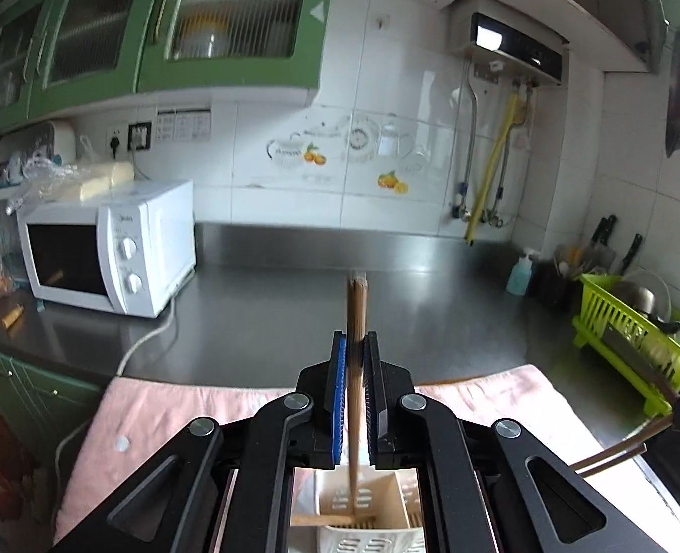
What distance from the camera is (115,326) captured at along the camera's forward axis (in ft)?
1.711

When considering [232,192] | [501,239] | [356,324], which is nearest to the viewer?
[356,324]

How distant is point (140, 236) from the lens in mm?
486

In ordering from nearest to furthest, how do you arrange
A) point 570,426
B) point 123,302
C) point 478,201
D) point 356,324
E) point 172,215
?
point 356,324 < point 570,426 < point 123,302 < point 172,215 < point 478,201

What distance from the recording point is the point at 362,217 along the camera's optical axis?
91.9 centimetres

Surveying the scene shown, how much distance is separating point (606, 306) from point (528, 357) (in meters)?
0.244

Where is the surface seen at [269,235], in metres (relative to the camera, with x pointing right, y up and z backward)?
(-0.207, 0.119, -0.881)

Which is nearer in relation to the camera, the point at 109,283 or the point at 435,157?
the point at 109,283

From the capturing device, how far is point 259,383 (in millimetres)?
464

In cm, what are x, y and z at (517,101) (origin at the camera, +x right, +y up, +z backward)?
(57.7, 56.7, -75.9)

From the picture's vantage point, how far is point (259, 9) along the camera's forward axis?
1.394 ft

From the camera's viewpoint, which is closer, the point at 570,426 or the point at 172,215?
the point at 570,426

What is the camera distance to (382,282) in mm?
881

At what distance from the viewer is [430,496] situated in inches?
2.02

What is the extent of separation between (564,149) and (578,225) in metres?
0.299

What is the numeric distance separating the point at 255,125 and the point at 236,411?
71.5 centimetres

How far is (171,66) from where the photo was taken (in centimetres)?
40.4

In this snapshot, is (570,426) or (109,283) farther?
(109,283)

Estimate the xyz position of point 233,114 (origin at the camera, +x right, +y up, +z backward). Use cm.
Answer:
(-30.1, 44.3, -73.1)

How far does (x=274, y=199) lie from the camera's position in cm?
85.6

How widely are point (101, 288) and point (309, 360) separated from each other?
47.7cm

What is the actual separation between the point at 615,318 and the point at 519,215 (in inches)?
22.20

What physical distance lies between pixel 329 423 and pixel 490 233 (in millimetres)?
1072
